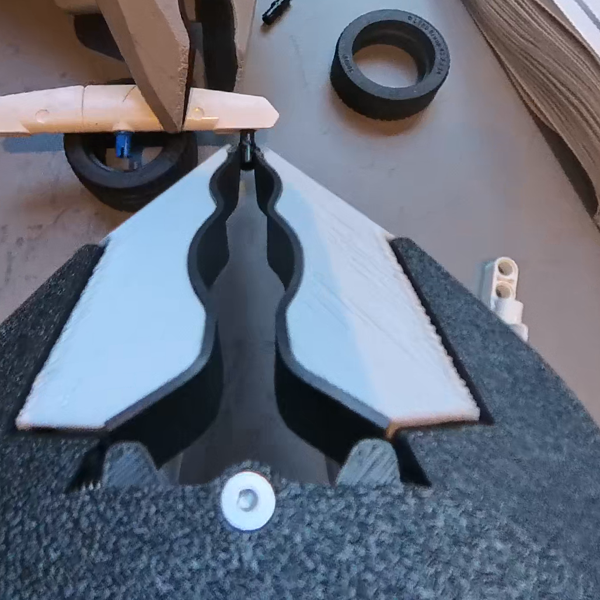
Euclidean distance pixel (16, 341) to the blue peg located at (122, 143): 8.8 centimetres.
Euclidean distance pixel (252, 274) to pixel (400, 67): 10.3 centimetres.
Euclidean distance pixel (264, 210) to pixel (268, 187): 1.0 centimetres.
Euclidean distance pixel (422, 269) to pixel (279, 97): 11.2 centimetres.
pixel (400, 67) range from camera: 17.9 centimetres.
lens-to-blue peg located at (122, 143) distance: 13.9 centimetres.
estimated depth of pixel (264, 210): 12.9 centimetres.
